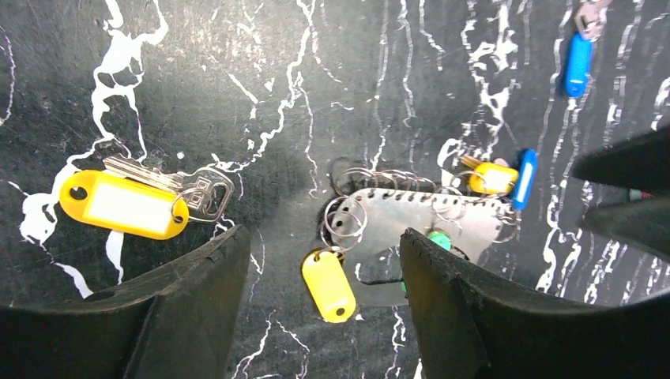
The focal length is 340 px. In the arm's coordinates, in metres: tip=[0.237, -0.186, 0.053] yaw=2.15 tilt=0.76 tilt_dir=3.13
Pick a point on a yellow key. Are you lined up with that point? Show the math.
Yellow key: pixel (112, 203)
Spot straight below the gripper: (290, 209)
Error right in the picture ≈ -0.080 m
Error up in the picture ≈ 0.015 m
Picture right, in the arm's axes = (cos(yaw), sin(yaw)) = (cos(2.15), sin(2.15)) = (-0.547, 0.837)
Picture up, in the arm's axes = (-sin(yaw), cos(yaw)) = (-0.837, -0.547)
Move = error right × picture right + error up × picture up = -0.080 × (-0.547, 0.837) + 0.015 × (-0.837, -0.547) = (0.031, -0.075) m
New position = tip + move = (0.237, -0.186) + (0.031, -0.075) = (0.268, -0.261) m
Distance to move = √(0.031² + (-0.075)²) = 0.081 m
Lined up (within 0.02 m)? 0.081 ≥ 0.02, so no
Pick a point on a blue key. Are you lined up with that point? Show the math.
Blue key: pixel (580, 53)
Spot straight below the gripper: (290, 209)
Error right in the picture ≈ 0.230 m
Error up in the picture ≈ 0.092 m
Picture right, in the arm's axes = (cos(yaw), sin(yaw)) = (cos(2.15), sin(2.15)) = (-0.547, 0.837)
Picture up, in the arm's axes = (-sin(yaw), cos(yaw)) = (-0.837, -0.547)
Move = error right × picture right + error up × picture up = 0.230 × (-0.547, 0.837) + 0.092 × (-0.837, -0.547) = (-0.203, 0.142) m
New position = tip + move = (0.237, -0.186) + (-0.203, 0.142) = (0.034, -0.044) m
Distance to move = √((-0.203)² + 0.142²) = 0.248 m
Lined up (within 0.02 m)? 0.248 ≥ 0.02, so no
